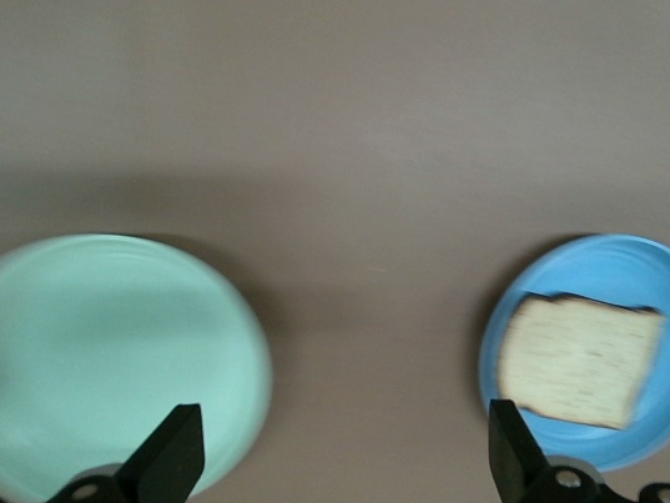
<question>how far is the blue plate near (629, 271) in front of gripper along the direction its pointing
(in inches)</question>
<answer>9.3in.</answer>
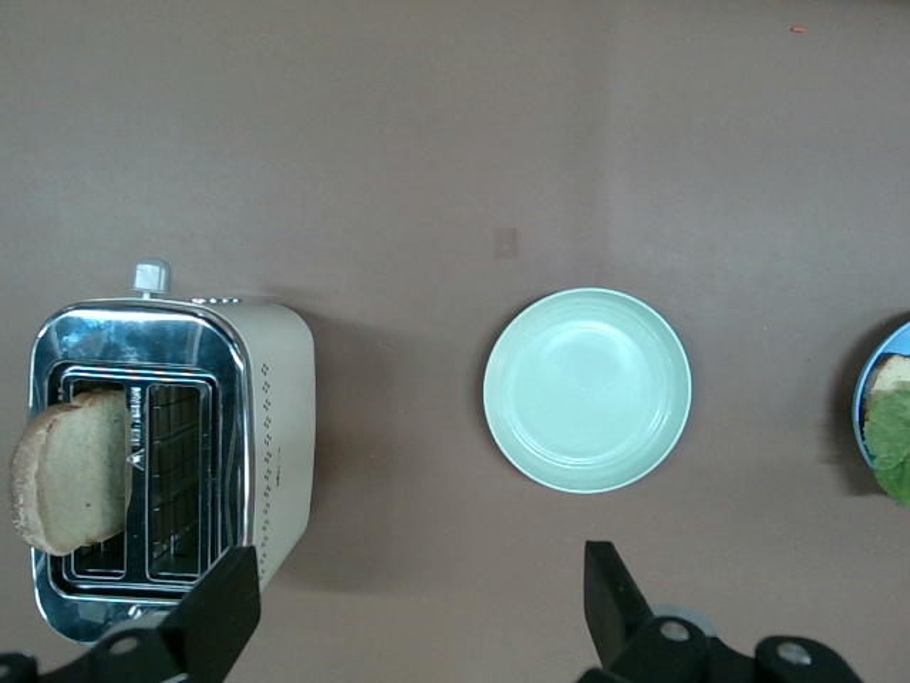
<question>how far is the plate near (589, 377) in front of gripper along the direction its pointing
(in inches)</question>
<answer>14.9in.</answer>
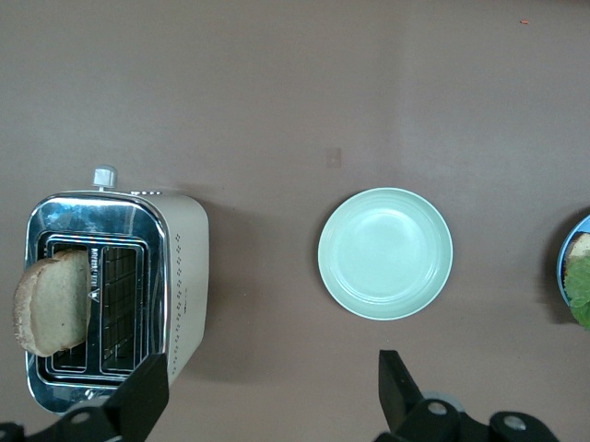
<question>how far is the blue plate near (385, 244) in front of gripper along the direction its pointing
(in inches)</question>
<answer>14.9in.</answer>
